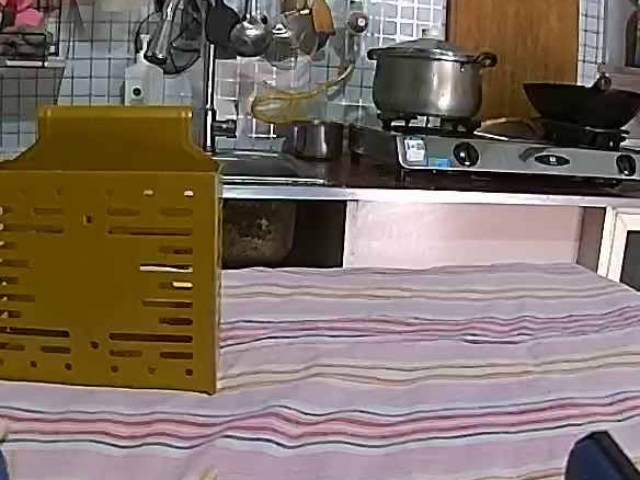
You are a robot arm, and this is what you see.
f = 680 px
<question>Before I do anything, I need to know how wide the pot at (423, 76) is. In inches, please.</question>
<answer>Roughly 6.5 inches.</answer>
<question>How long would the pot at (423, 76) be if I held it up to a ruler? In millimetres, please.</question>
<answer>232 millimetres or so.</answer>
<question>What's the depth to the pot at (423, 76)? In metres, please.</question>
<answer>I'd say 1.377 metres.</answer>
